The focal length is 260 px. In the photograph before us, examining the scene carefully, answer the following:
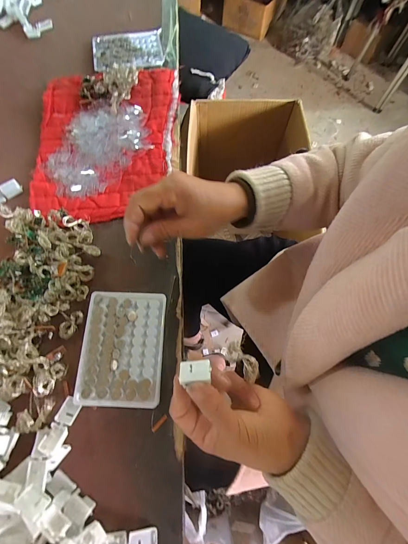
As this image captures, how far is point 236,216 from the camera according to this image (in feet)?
0.988

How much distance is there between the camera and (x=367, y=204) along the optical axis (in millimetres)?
217

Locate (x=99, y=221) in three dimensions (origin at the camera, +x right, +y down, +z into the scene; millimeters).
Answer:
(-153, -74, 388)

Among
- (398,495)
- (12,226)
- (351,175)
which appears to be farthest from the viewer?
(12,226)

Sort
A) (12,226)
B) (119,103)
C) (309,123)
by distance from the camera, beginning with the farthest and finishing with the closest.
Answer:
(309,123) > (119,103) > (12,226)

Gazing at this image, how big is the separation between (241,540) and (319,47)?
89.56 inches

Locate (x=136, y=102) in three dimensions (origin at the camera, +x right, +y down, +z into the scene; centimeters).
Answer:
(-11.9, -29.6, 46.1)

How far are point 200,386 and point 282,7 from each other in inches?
87.11

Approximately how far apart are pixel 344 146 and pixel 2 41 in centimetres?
69.5

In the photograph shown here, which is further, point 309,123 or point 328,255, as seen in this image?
point 309,123

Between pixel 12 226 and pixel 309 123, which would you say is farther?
pixel 309 123

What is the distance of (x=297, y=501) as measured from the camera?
0.231 metres

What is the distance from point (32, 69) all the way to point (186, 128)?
44.0cm

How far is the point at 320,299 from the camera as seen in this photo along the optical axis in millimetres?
229

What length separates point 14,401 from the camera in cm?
30.2

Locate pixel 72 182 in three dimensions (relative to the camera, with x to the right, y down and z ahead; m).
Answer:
(-0.201, -0.137, 0.401)

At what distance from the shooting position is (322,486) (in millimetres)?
225

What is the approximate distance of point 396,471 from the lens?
0.182 m

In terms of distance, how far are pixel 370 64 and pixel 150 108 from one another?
1.836 m

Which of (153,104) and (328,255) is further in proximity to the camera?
(153,104)

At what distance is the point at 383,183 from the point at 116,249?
0.318 metres

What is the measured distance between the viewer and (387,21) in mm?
1242

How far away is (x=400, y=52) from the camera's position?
153.8cm
